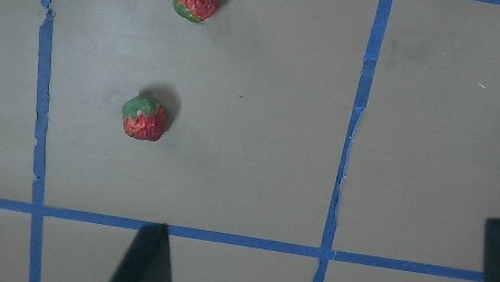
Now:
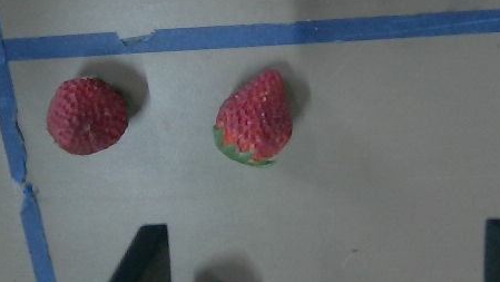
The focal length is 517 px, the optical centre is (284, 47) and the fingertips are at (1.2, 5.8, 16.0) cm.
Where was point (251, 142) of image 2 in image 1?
[193, 3]
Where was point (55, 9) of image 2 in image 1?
out of view
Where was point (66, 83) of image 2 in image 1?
out of view
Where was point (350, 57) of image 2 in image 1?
out of view
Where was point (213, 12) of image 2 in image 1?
out of view
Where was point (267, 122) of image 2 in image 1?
out of view
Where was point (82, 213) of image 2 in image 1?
[79, 36]
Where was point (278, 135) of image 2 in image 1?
[209, 4]
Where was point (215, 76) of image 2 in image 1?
out of view
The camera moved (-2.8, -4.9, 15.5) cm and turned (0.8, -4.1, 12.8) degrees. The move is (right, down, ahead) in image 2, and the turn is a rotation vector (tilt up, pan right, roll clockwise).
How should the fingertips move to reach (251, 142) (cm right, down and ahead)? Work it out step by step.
Same point in image 1: (193, 3)
Lens distortion: small
Without the rotation = (193, 3) rotated by (-0.8, 4.1, -12.8) degrees = (224, 28)
Disparity in y = 28 − 142 = -114 px
Pixels from centre = 28 − 47 = -19 px
Depth = (focal length × move down − pixels from centre × move ahead) ÷ disparity = (517 × (-4.9) − (-19) × 15.5) ÷ (-114) = (-2533.3 − (-294.5)) ÷ (-114) = -2238.8 ÷ (-114) = 19.6 cm
Right of the camera = (x − centre x) × depth ÷ focal length = (251 − 284) × 19.6 ÷ 517 = -1.3 cm
Down from the camera = (y − centre y) × depth ÷ focal length = (142 − 47) × 19.6 ÷ 517 = 3.6 cm
From the fingertips = (right, down, depth) − fingertips = (-1.3, 3.6, 19.6) − (1.2, 5.8, 16.0) = (-2.5, -2.2, 3.6) cm
Between the fingers? no
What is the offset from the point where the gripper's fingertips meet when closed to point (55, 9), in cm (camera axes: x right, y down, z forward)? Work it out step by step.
Same point in image 1: out of view, so can't triangulate
Estimated depth ≈ 21.4 cm
Right of the camera = (x − centre x) × depth ÷ focal length = (55 − 284) × 21.4 ÷ 517 = -9.5 cm
Down from the camera = (y − centre y) × depth ÷ focal length = (9 − 47) × 21.4 ÷ 517 = -1.6 cm
From the fingertips = (right, down, depth) − fingertips = (-9.5, -1.6, 21.4) − (1.2, 5.8, 16.0) = (-10.7, -7.4, 5.4) cm
Between the fingers? no
